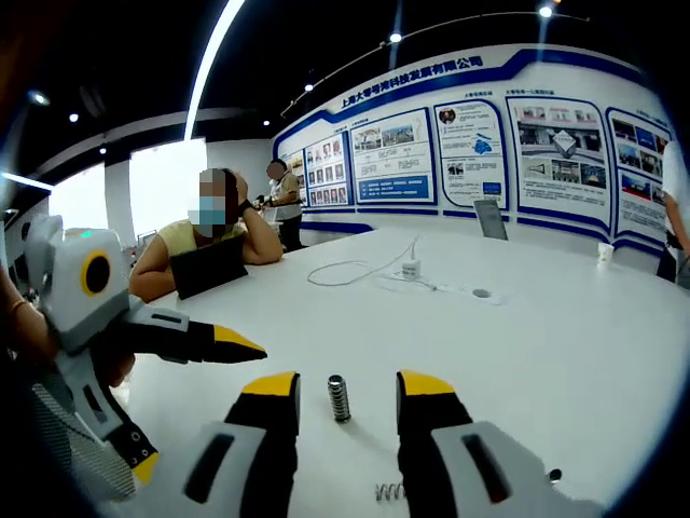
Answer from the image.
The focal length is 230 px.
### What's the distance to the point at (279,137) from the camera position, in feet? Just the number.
13.1

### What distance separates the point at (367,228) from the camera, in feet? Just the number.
9.9

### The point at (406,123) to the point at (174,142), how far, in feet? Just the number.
13.4

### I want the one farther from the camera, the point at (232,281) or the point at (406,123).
point at (406,123)

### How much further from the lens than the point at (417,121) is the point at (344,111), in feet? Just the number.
2.1

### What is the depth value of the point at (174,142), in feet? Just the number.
9.3

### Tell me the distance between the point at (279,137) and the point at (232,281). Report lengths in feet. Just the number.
14.7

